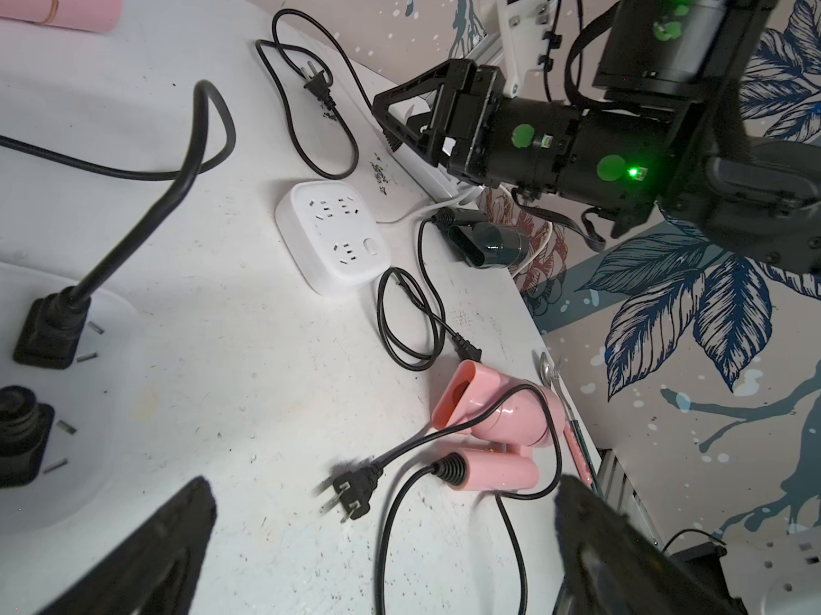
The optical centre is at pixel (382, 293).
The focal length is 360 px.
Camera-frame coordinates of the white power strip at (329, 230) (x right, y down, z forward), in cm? (-4.6, -4.9, 31.0)
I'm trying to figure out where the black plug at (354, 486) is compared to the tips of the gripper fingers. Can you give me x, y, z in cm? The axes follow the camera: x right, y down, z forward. (-1.9, 7.2, 14.3)
